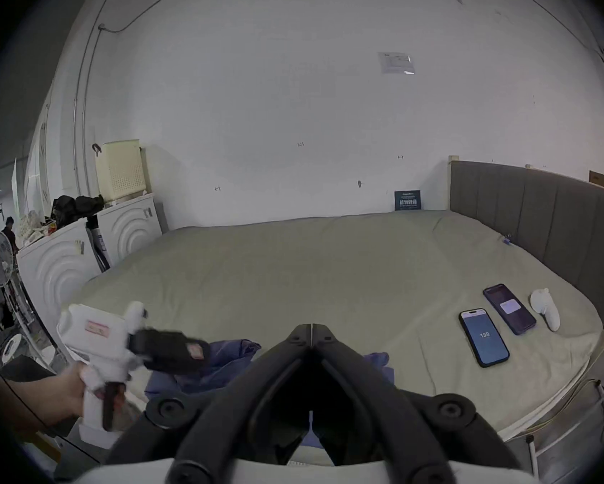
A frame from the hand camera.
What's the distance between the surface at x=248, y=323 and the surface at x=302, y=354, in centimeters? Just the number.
40.4
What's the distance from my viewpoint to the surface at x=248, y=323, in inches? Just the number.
17.3
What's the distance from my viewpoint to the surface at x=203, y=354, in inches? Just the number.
9.2
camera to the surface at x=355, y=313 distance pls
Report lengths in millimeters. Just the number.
427
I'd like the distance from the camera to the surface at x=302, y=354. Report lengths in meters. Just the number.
0.080
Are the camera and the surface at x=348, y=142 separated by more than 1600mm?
Nope.
